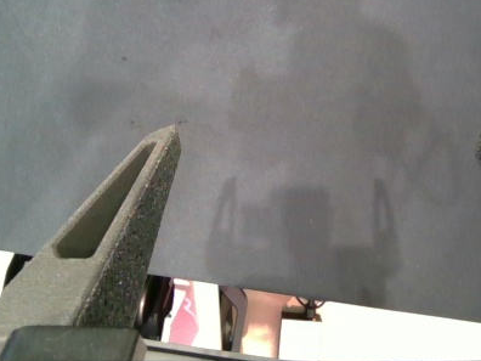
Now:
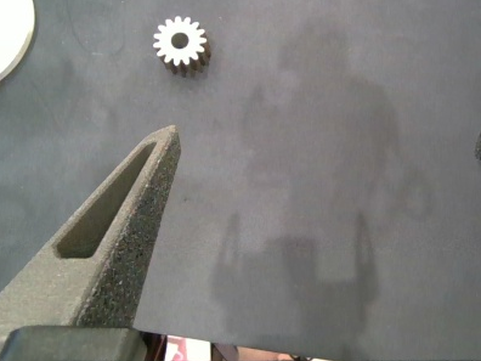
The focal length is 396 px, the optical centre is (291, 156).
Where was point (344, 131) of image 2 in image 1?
[368, 41]
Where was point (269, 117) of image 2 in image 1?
[277, 23]
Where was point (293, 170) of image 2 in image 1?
[307, 87]
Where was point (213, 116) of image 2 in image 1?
[210, 22]
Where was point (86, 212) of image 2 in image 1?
on the gripper
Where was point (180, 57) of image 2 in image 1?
out of view
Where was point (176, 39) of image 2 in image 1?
out of view
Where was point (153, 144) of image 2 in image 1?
on the gripper
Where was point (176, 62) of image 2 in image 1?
out of view
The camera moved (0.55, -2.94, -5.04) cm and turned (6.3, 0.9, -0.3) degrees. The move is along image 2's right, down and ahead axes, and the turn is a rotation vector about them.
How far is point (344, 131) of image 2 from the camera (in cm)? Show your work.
Match in image 1: (368, 41)
Lens distortion: small
Corrected for the turn = (368, 41) rotated by (-6.3, -0.9, 0.3) degrees = (360, 88)
Parallax in y = 88 - 131 = -43 px
Pixels from centre = 88 - 156 = -68 px
Depth = (focal length * move down - pixels from centre * move ahead) / parallax = (396 * (-2.94) - (-68) * (-5.04)) / (-43) = (-1164.24 - 342.72) / (-43) = -1506.96 / (-43) = 35.0 cm
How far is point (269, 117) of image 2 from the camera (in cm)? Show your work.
Match in image 1: (277, 23)
Lens distortion: small
Corrected for the turn = (277, 23) rotated by (-6.3, -0.9, 0.3) degrees = (272, 70)
Parallax in y = 70 - 117 = -47 px
Pixels from centre = 70 - 156 = -86 px
Depth = (focal length * move down - pixels from centre * move ahead) / parallax = (396 * (-2.94) - (-86) * (-5.04)) / (-47) = (-1164.24 - 433.44) / (-47) = -1597.68 / (-47) = 34.0 cm
